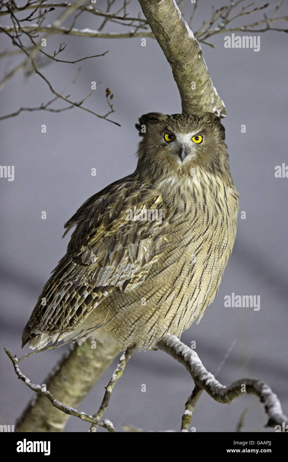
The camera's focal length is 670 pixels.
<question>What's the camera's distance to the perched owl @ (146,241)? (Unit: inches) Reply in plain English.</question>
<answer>In this image, the depth of the perched owl @ (146,241) is roughly 56.5 inches.</answer>
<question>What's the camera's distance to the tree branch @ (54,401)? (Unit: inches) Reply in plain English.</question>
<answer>In this image, the depth of the tree branch @ (54,401) is roughly 45.6 inches.</answer>
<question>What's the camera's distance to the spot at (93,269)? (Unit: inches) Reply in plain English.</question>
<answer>In this image, the depth of the spot at (93,269) is roughly 57.7 inches.</answer>
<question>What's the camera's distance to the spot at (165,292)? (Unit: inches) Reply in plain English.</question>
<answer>In this image, the depth of the spot at (165,292) is roughly 57.2 inches.</answer>
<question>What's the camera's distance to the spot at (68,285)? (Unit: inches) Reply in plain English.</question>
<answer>In this image, the depth of the spot at (68,285) is roughly 58.7 inches.</answer>
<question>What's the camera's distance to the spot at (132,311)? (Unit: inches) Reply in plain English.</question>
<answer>In this image, the depth of the spot at (132,311) is roughly 58.2 inches.</answer>
